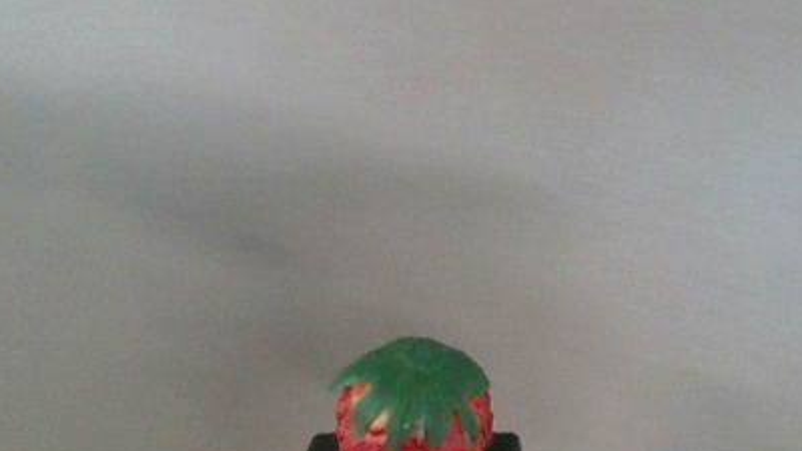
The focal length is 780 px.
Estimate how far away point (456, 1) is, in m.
0.288
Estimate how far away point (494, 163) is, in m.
0.286
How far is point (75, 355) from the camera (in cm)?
30.5
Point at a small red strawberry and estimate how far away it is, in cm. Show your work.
Location: (414, 405)
Edge pixels: (337, 433), (491, 421)
Size in pixels = sqrt((491 - 337)**2 + (433 - 421)**2) = 154 px
True size ~ 2.8 cm
Distance = focal length * true size / size in pixels = 780 * 2.8 / 154 = 14.2 cm
